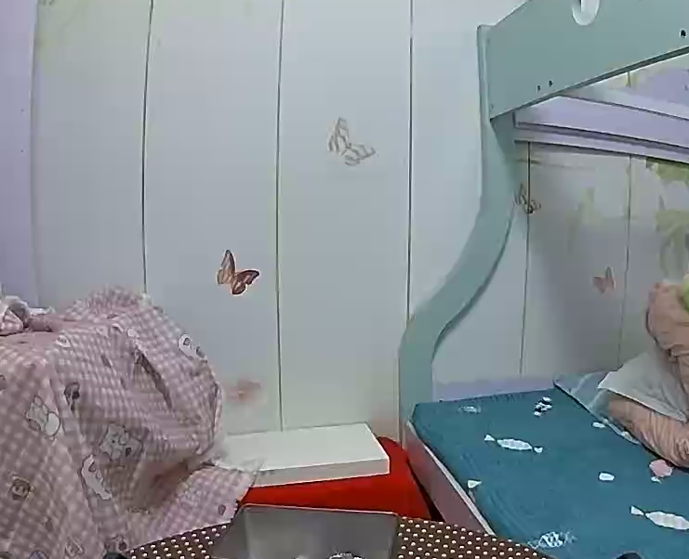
> how far away is the surface at (x=106, y=294) from the camera in this shot
[A] 2.3 m
[B] 5.3 m
[C] 1.5 m
[D] 3.5 m
C
> how far away is the surface at (x=115, y=305) from the camera in this shot
[A] 0.3 m
[B] 0.5 m
[C] 0.9 m
[D] 1.5 m
D
> how far away is the surface at (x=18, y=207) from the camera in this shot
[A] 1.5 m
[B] 5.5 m
[C] 2.9 m
A
> how far away is the surface at (x=118, y=62) from the camera in this shot
[A] 1.6 m
[B] 3.4 m
A
> how far away is the surface at (x=6, y=254) from the camera in this shot
[A] 3.0 m
[B] 6.2 m
[C] 12.7 m
[D] 1.5 m
D
> how far away is the surface at (x=634, y=116) from the camera in this shot
[A] 0.2 m
[B] 0.9 m
[C] 0.4 m
[D] 1.8 m
D
> How far is the surface at (x=106, y=294) away from the surface at (x=118, y=62)?
[A] 0.7 m
[B] 1.4 m
A
> distance camera the surface at (x=432, y=88)
[A] 1.7 m
[B] 3.1 m
A
